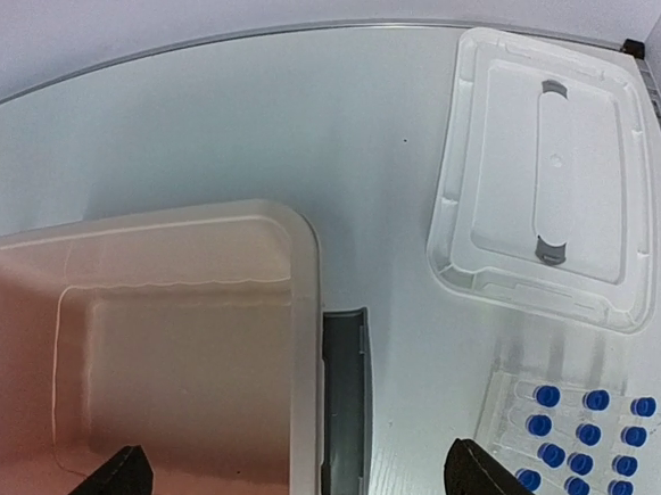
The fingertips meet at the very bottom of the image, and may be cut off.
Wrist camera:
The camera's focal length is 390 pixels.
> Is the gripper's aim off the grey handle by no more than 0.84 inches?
No
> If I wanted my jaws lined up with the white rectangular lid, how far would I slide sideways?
Right 9 inches
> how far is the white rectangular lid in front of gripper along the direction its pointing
10 inches
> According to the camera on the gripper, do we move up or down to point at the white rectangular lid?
Up
